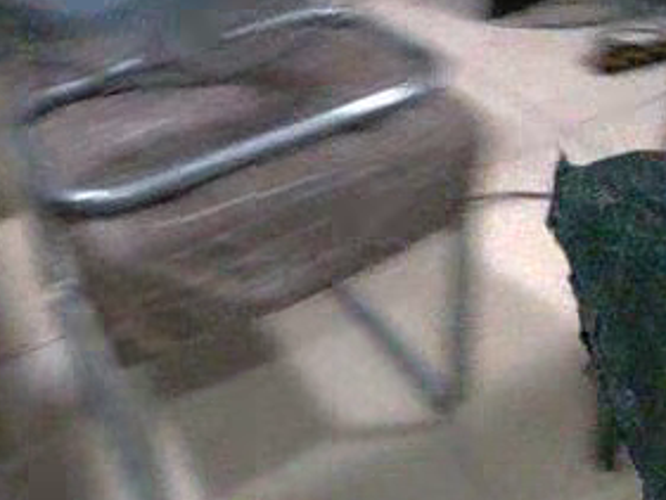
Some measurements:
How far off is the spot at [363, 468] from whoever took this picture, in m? about 1.033 m
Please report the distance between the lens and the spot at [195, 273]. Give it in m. about 0.791 m
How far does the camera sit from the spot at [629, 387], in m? about 0.096 m
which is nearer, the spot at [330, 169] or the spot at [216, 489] the spot at [330, 169]
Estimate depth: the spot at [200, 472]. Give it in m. about 1.033 m
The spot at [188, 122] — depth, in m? about 0.845 m
